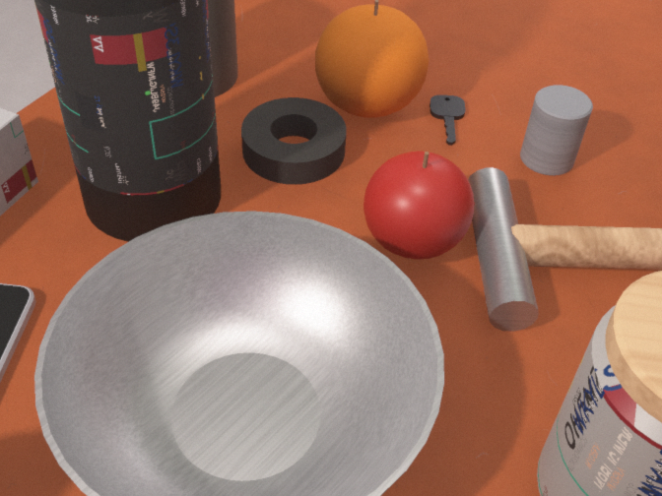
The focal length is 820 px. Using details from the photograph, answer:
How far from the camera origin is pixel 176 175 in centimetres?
46.9

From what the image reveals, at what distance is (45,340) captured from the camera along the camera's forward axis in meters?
0.375

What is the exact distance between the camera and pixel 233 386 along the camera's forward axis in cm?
42.5

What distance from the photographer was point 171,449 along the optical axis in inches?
15.65

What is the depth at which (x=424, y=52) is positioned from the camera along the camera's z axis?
1.838 ft

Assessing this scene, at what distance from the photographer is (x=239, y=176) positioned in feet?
1.788

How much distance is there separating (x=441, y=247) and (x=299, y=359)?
4.16 inches

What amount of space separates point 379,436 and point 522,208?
211mm

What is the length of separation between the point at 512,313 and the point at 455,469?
0.096 metres

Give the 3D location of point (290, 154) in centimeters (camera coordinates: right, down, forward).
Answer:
(-2.7, -6.1, 53.4)

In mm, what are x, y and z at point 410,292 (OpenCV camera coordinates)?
(39, 22, 407)

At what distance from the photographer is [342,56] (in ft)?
1.793

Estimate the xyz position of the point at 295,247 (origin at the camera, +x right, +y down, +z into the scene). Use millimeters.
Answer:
(-20, 0, 445)

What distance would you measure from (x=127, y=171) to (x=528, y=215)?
25.3cm

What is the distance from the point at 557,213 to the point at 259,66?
0.838ft

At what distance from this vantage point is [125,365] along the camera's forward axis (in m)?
0.416

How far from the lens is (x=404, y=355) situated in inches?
16.06

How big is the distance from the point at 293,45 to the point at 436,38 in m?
0.118
